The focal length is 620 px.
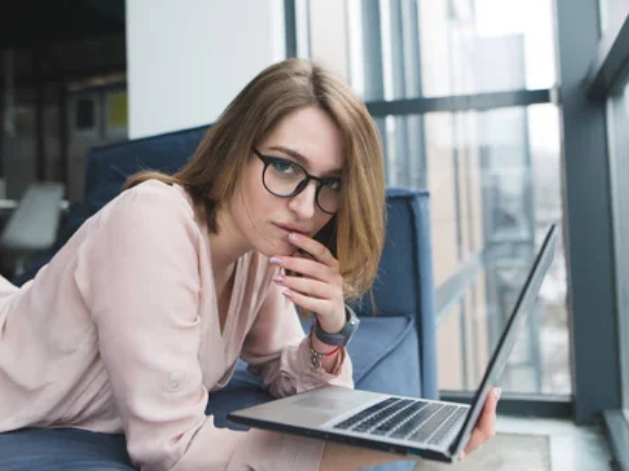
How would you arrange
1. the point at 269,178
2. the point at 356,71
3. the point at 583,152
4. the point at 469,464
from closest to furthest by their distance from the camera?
the point at 269,178, the point at 469,464, the point at 583,152, the point at 356,71

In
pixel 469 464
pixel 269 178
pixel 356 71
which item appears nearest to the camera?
pixel 269 178

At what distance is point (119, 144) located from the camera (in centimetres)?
199

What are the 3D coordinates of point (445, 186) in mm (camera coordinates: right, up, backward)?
(529, 200, -2514)

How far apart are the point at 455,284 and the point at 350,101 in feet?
5.30

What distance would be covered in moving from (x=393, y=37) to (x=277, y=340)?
5.86 ft

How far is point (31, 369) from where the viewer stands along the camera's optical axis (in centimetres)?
98

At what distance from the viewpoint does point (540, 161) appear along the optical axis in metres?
2.36

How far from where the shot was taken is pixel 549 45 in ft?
7.73

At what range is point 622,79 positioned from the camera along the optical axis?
1834 mm

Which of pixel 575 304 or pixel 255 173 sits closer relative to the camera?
pixel 255 173

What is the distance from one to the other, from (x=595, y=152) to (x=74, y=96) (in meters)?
7.65

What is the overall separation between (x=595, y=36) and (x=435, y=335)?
1222 millimetres

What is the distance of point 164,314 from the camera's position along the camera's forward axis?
2.62ft

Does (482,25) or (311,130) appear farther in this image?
(482,25)

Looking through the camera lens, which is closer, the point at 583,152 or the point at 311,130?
the point at 311,130

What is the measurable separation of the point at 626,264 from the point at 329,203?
1.43 m

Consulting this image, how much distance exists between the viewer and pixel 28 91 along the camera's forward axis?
845 cm

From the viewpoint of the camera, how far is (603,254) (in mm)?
2169

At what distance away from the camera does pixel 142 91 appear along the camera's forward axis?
2742 millimetres

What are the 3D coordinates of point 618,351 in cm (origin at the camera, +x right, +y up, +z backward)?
(104, -40, -216)

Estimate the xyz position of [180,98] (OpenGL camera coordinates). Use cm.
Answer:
(-59, 60, -270)

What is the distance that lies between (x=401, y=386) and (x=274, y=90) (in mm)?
790
